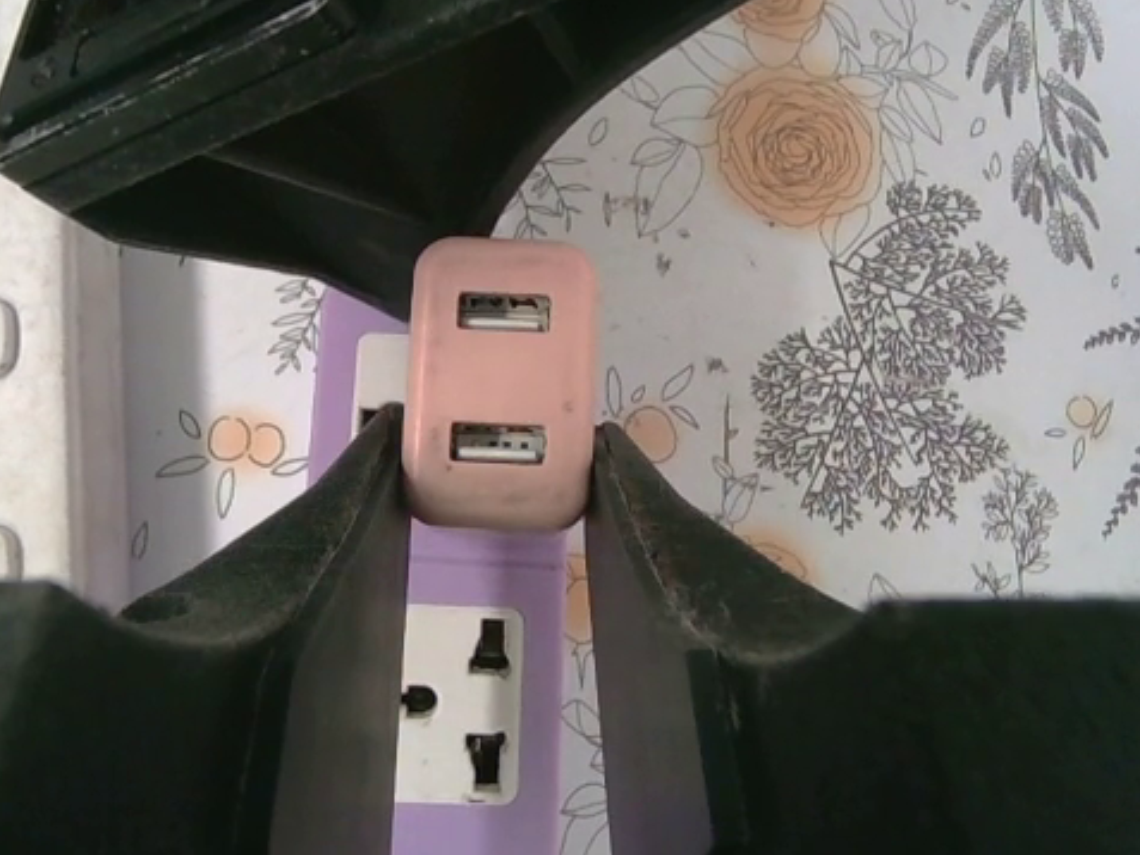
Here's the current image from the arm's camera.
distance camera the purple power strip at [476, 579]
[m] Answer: 0.170m
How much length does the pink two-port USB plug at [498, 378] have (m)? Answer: 0.039m
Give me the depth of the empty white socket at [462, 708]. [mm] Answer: 167mm
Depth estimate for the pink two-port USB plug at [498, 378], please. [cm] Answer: 12.6cm
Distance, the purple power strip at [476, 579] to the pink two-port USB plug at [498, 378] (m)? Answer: 0.059m
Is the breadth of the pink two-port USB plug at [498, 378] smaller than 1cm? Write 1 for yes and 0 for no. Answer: 0
